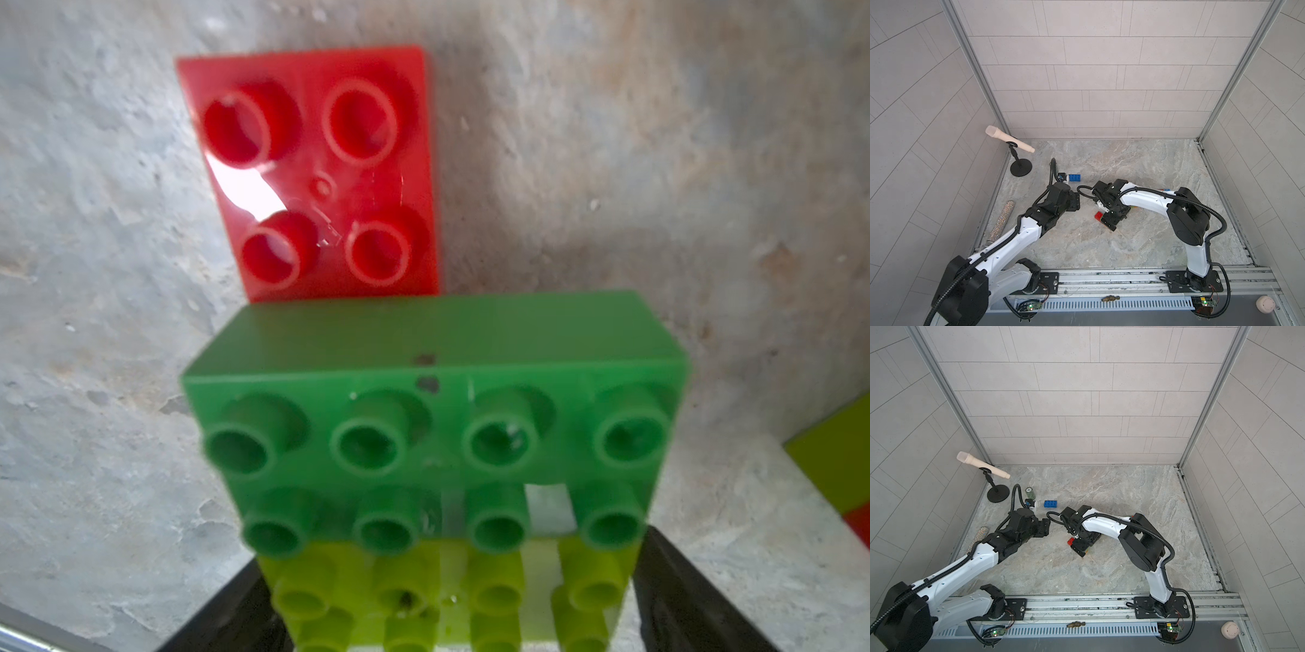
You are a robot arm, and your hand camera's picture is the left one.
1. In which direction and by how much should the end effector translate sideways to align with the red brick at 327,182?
left 0.8 in
